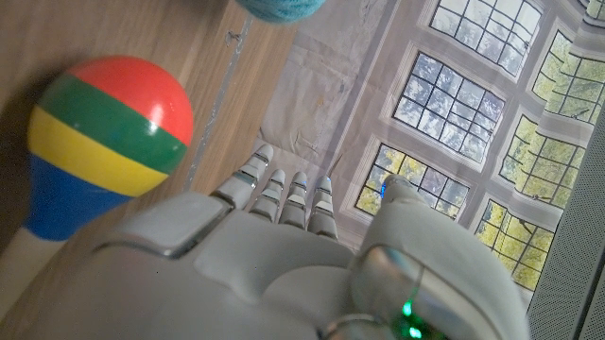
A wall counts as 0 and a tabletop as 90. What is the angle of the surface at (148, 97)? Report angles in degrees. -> 37°
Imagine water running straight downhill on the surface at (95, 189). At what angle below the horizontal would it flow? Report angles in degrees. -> 53°
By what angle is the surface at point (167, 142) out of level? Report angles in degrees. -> 22°
